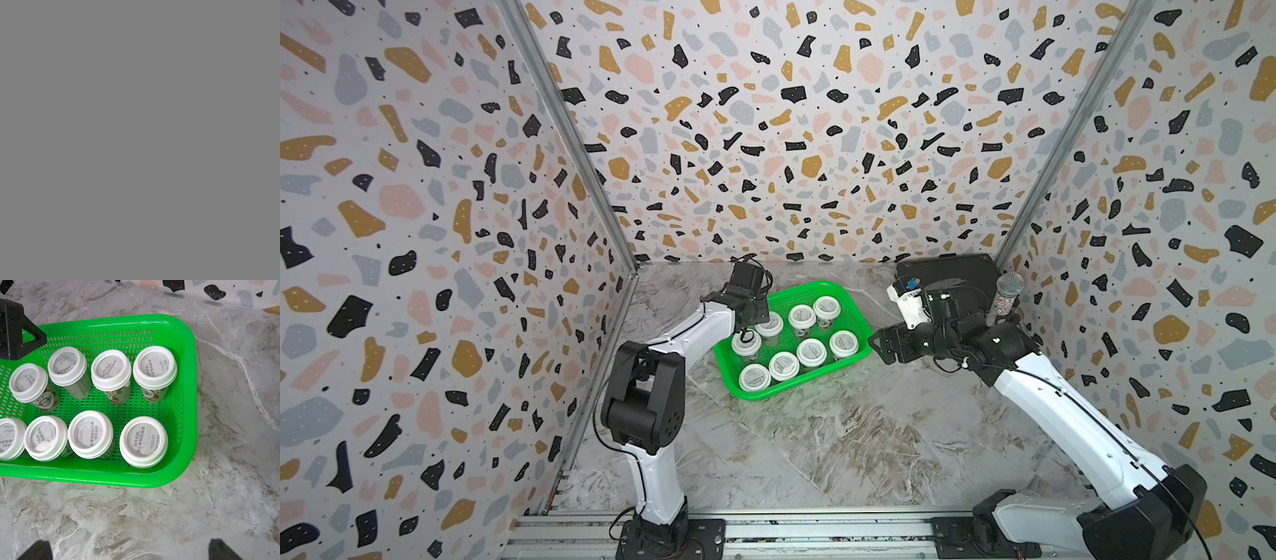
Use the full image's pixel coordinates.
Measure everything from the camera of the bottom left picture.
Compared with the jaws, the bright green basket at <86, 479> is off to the left.
